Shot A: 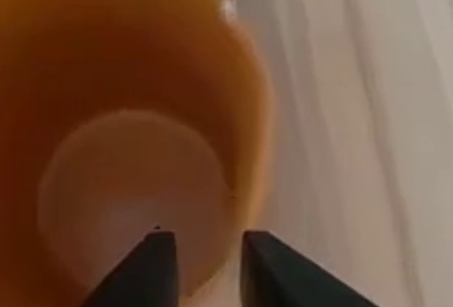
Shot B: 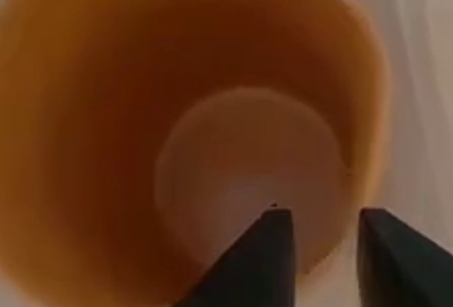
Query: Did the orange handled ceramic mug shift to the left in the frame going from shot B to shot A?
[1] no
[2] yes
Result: 2
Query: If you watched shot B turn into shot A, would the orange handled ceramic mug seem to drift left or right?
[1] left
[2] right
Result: 1
